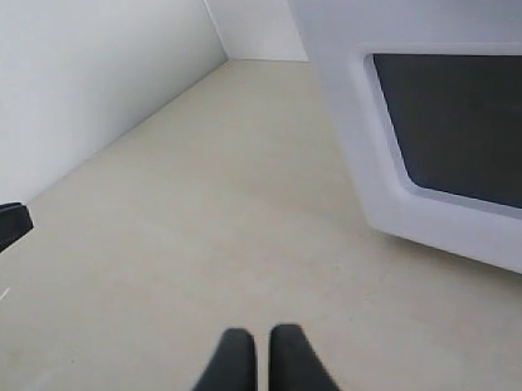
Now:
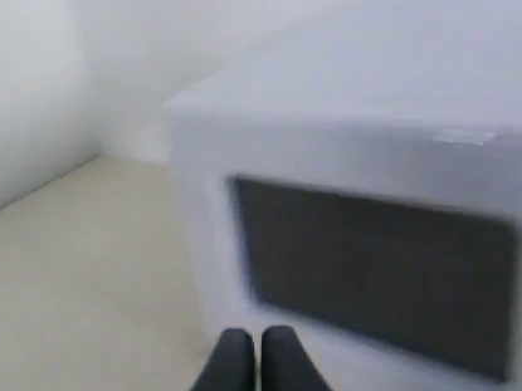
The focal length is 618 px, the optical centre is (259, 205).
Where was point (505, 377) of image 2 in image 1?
out of view
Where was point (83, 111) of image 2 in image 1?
[206, 14]
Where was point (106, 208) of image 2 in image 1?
[240, 111]
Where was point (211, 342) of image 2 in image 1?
[365, 234]
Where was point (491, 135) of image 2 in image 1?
out of view
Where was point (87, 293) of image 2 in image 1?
[234, 196]
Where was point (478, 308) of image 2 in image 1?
out of view
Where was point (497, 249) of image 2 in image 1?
out of view
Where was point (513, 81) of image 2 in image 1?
out of view
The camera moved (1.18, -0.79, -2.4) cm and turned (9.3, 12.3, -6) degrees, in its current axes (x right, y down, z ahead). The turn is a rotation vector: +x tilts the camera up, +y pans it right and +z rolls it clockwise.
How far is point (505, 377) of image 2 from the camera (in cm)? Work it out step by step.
Match in image 1: out of view, so can't triangulate
Depth ≈ 39.4 cm
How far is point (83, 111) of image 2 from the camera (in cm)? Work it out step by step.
Match in image 1: (206, 14)
Lens distortion: small
Without the rotation = (206, 14) rotated by (-9.3, -12.3, 6) degrees = (88, 103)
Parallax in y = 103 - 111 = -8 px, too small to triangulate
Depth ≈ 107.2 cm
